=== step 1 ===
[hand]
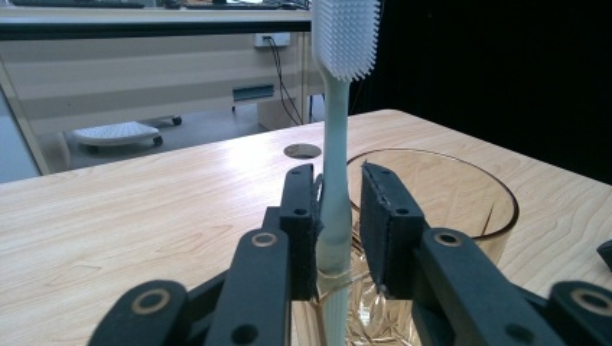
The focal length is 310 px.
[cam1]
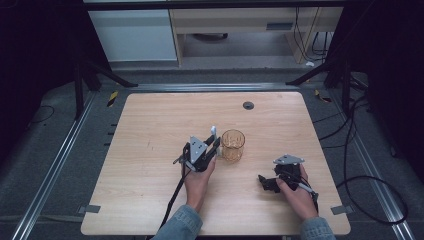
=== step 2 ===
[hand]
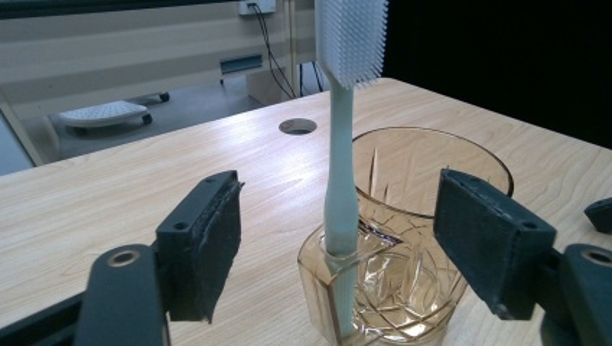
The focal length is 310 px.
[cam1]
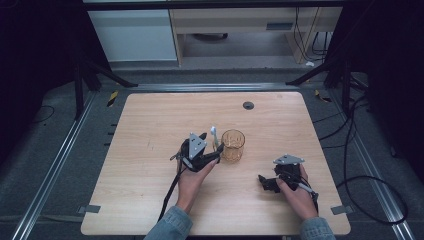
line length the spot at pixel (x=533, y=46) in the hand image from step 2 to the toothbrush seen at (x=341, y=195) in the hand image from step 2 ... 124.1 cm
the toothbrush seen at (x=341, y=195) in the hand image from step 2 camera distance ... 10.7 cm
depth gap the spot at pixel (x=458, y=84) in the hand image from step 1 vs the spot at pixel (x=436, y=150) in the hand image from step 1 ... 88.9 cm
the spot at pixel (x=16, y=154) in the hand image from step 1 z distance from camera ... 120.9 cm
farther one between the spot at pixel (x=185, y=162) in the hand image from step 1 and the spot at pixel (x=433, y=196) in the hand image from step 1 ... the spot at pixel (x=185, y=162) in the hand image from step 1
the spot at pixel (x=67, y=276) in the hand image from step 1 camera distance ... 22.0 cm
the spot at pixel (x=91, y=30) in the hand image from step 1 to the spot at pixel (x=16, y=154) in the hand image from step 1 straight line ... 66.4 cm
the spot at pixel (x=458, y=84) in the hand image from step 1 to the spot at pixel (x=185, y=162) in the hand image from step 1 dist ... 127.2 cm
